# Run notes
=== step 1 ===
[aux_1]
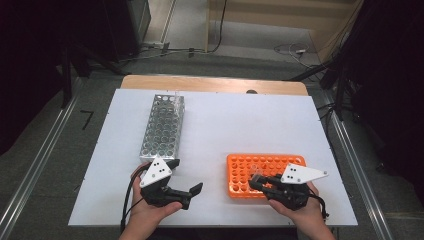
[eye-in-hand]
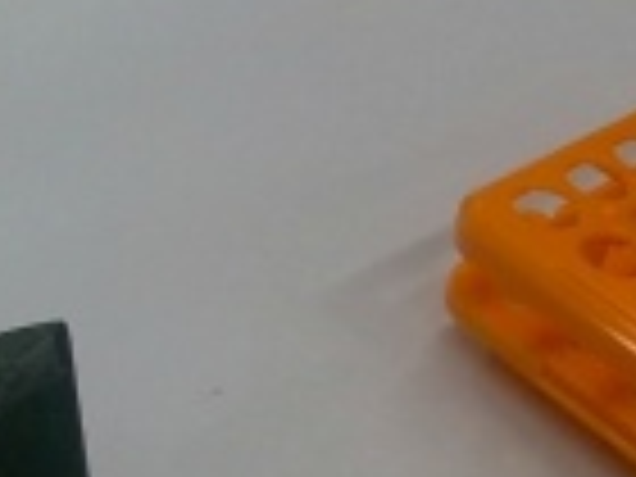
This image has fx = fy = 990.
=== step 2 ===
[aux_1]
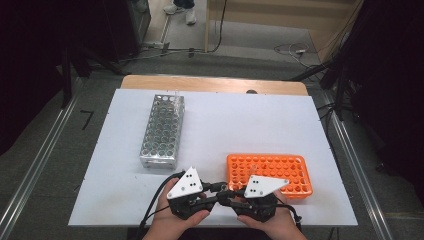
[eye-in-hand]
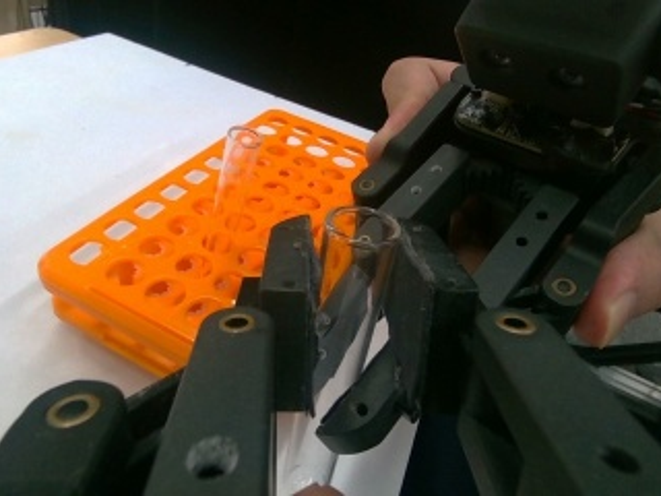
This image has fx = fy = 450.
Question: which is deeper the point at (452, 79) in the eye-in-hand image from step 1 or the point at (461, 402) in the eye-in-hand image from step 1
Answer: The point at (452, 79) in the eye-in-hand image from step 1.

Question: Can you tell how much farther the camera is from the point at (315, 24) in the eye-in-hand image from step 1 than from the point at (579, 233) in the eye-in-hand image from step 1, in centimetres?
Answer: 17.6 cm.

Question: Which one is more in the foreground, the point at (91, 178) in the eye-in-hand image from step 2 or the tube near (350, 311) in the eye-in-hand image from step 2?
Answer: The tube near (350, 311) in the eye-in-hand image from step 2.

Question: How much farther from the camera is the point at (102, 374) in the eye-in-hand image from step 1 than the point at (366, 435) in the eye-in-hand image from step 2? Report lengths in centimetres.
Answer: 16.4 cm.

